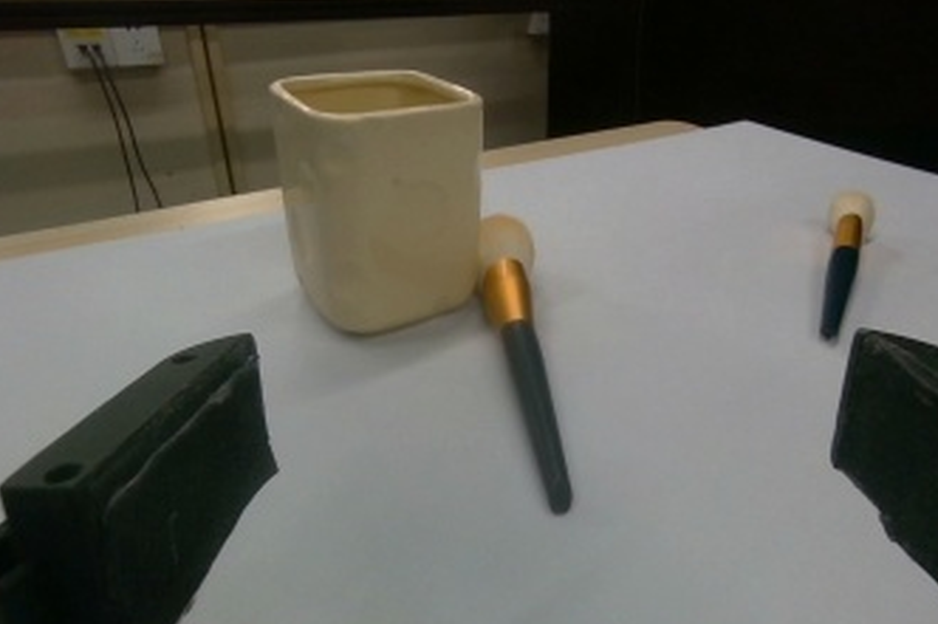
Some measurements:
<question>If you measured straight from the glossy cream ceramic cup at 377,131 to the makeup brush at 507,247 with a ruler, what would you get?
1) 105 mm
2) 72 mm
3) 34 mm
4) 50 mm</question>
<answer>1)</answer>
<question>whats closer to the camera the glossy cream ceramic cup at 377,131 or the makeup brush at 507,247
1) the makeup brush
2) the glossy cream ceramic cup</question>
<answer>2)</answer>
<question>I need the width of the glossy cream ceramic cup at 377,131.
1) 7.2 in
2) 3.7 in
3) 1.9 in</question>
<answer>2)</answer>
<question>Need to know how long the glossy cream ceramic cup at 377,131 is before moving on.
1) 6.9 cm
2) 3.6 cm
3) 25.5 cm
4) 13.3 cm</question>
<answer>4)</answer>
